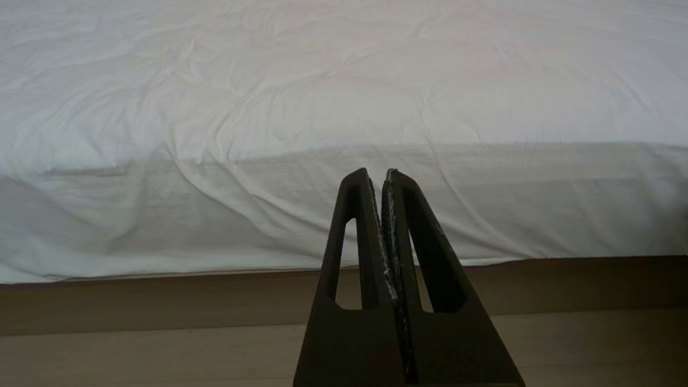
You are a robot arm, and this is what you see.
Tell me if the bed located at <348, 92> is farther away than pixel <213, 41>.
No.
